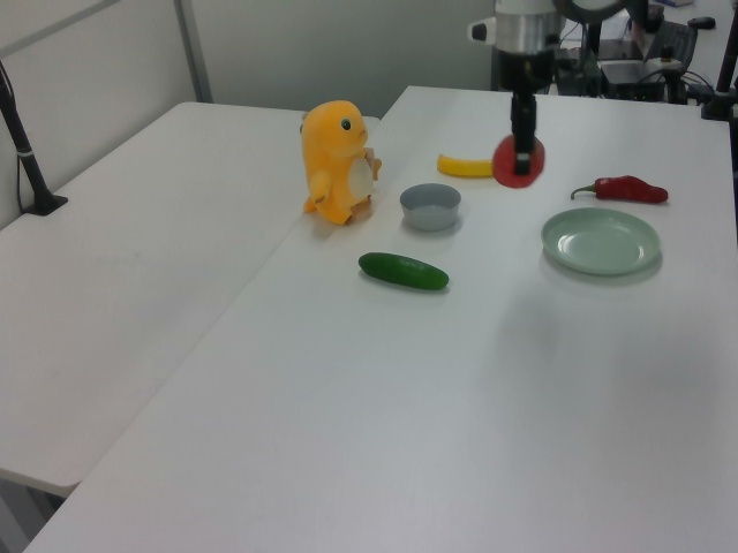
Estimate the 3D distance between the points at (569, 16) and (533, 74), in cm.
12.4
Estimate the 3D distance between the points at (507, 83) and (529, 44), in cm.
6.3
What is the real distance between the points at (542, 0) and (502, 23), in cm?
5.8
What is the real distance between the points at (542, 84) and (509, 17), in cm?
10.3
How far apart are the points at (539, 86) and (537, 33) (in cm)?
7.3
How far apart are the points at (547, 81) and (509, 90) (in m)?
0.05
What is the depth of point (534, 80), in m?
0.96
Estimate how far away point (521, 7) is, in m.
0.91
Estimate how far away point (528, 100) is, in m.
0.97
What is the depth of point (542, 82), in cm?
96.2
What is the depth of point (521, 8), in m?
0.91
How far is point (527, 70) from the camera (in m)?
0.95
